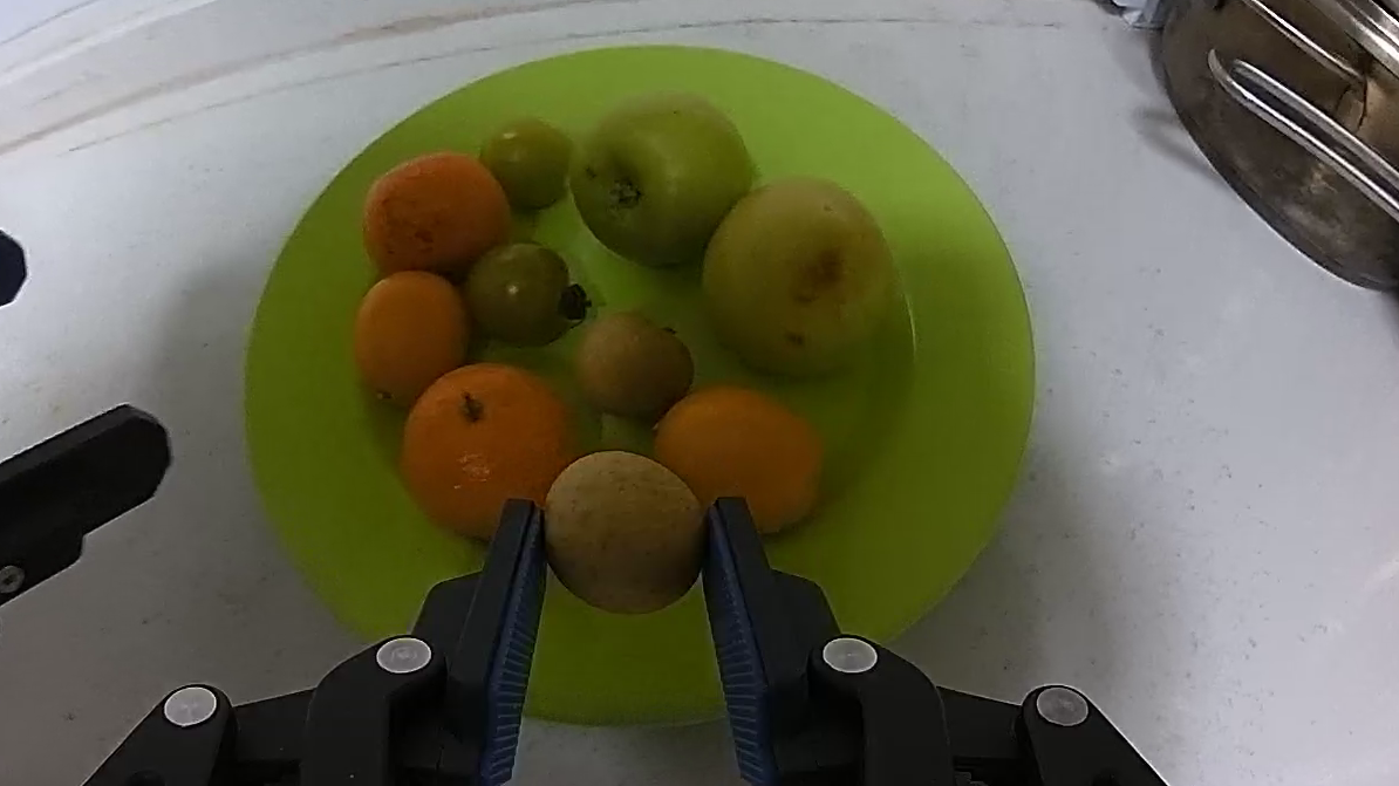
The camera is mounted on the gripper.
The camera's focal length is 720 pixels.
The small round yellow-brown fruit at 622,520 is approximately 2.5cm in width.
